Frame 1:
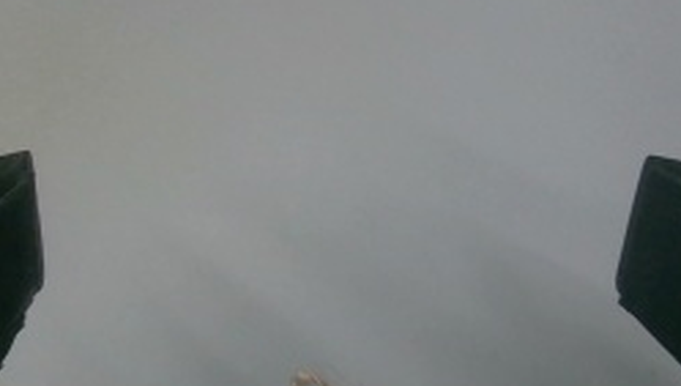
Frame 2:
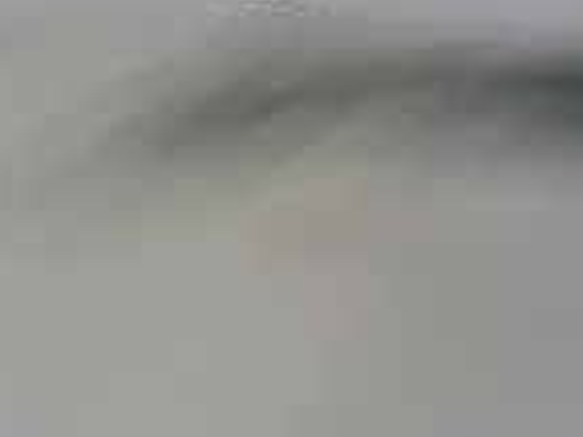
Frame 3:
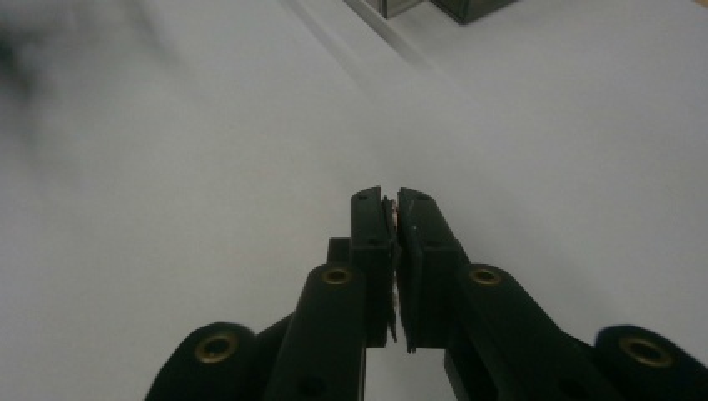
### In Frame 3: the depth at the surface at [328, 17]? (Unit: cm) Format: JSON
{"estimate_cm": 27.8}

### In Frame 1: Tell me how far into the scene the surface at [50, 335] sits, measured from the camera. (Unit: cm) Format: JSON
{"estimate_cm": 18.0}

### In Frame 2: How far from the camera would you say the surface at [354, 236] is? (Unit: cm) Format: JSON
{"estimate_cm": 30.8}

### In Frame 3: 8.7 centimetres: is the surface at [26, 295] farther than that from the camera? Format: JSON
{"estimate": true}

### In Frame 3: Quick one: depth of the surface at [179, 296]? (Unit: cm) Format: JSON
{"estimate_cm": 17.8}

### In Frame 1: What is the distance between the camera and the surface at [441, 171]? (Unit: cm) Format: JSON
{"estimate_cm": 21.1}

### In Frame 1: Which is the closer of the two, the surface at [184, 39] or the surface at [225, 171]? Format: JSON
{"estimate": "surface at [225, 171]"}

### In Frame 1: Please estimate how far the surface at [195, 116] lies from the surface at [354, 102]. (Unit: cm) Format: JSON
{"estimate_cm": 6.5}

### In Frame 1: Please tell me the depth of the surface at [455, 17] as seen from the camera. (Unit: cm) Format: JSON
{"estimate_cm": 26.3}

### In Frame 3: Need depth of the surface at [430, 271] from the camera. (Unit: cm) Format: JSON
{"estimate_cm": 7.5}

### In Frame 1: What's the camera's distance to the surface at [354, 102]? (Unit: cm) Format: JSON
{"estimate_cm": 23.5}

